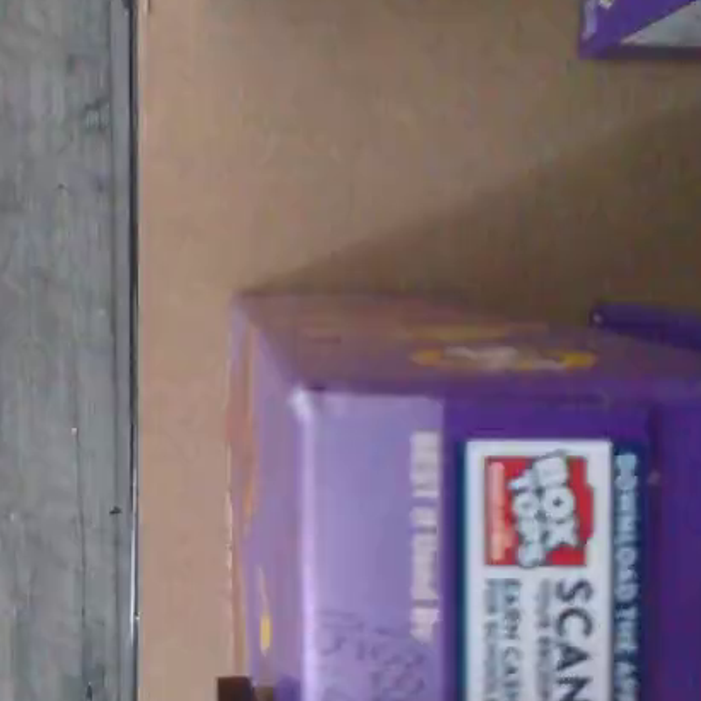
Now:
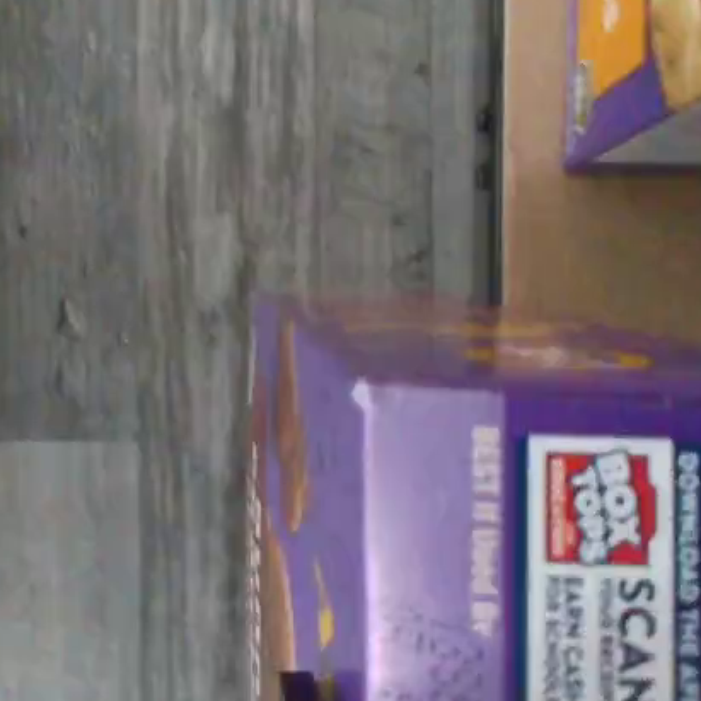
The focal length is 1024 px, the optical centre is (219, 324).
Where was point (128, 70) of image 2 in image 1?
out of view
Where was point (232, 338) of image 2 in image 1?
out of view
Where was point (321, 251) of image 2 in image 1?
out of view
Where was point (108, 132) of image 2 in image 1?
out of view
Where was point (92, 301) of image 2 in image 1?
out of view
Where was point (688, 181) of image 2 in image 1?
[348, 0]
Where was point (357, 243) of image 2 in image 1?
[22, 89]
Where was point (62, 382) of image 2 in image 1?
out of view
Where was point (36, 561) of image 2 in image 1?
out of view
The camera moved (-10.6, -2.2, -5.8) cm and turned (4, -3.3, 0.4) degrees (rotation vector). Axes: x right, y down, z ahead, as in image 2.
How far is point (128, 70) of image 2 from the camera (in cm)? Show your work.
Match in image 1: out of view, so can't triangulate
Estimated depth ~ 43.2 cm
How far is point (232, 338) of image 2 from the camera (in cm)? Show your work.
Match in image 1: out of view, so can't triangulate
Estimated depth ~ 43.1 cm
